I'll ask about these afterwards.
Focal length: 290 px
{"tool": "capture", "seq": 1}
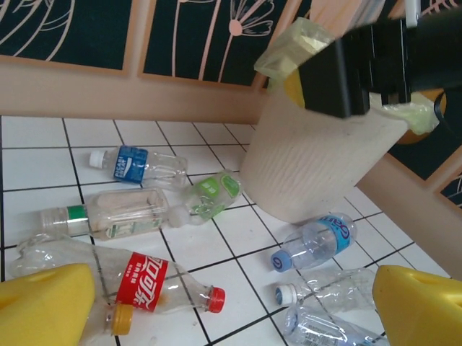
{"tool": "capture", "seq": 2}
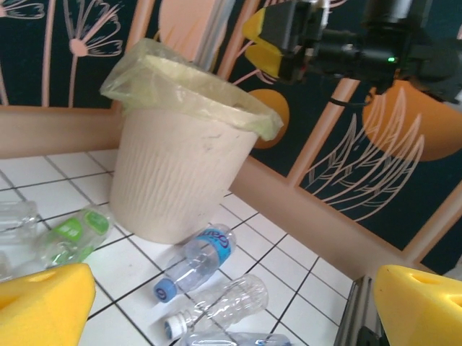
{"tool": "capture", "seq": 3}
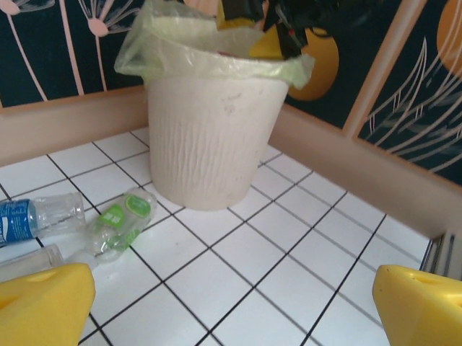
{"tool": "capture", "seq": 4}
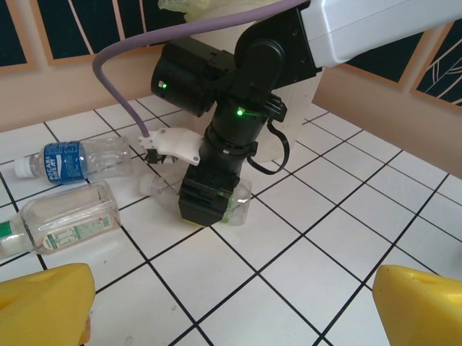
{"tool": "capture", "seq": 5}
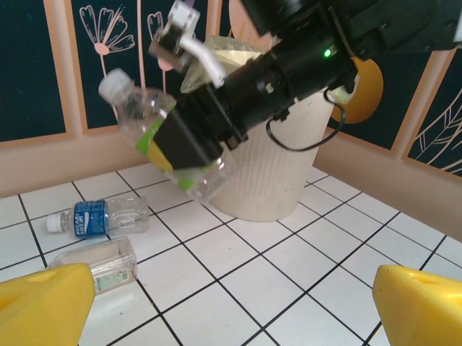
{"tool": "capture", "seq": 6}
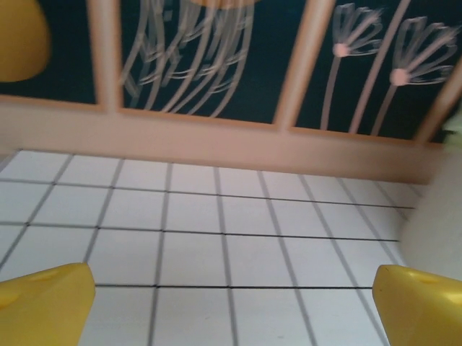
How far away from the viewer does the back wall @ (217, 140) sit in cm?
61
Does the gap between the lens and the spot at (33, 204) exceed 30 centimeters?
Yep.
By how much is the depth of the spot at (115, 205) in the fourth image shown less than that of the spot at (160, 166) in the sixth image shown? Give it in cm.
24
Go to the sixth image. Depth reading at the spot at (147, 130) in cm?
58
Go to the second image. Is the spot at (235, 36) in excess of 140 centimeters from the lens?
Nope.
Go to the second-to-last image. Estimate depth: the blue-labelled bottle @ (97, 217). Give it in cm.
46
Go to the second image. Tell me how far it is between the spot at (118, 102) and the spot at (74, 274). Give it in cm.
74
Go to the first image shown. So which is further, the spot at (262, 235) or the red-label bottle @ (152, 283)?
spot at (262, 235)
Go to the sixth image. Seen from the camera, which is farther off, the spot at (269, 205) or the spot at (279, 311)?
spot at (269, 205)
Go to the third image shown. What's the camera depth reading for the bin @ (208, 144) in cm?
44
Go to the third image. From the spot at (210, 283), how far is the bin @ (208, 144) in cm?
21
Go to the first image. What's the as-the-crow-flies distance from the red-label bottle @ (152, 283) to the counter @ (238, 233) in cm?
21
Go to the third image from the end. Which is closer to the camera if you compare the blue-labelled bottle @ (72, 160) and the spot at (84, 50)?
blue-labelled bottle @ (72, 160)
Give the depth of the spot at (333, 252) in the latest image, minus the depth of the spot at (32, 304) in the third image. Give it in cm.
42
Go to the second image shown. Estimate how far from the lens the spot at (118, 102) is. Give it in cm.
75
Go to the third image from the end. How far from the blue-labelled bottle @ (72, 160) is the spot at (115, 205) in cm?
11
